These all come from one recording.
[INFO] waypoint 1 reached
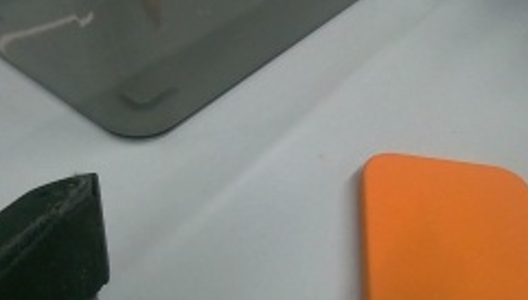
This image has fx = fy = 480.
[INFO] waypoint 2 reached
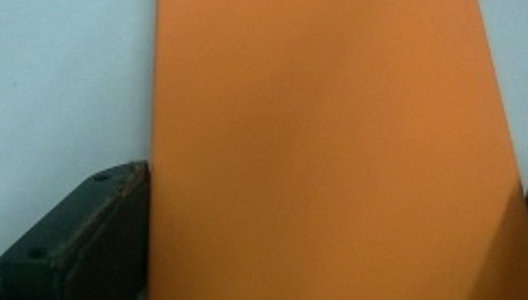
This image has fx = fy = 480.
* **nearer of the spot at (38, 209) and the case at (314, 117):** the case at (314, 117)
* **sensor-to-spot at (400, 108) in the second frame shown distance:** 8.8 cm
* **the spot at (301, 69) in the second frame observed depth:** 9.2 cm
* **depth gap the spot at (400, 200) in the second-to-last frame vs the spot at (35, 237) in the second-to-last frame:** 12.0 cm
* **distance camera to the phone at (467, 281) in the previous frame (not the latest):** 16.5 cm
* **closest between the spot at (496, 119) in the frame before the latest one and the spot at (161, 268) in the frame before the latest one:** the spot at (161, 268) in the frame before the latest one
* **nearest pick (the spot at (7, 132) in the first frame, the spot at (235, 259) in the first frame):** the spot at (235, 259) in the first frame
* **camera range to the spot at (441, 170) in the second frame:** 8.3 cm
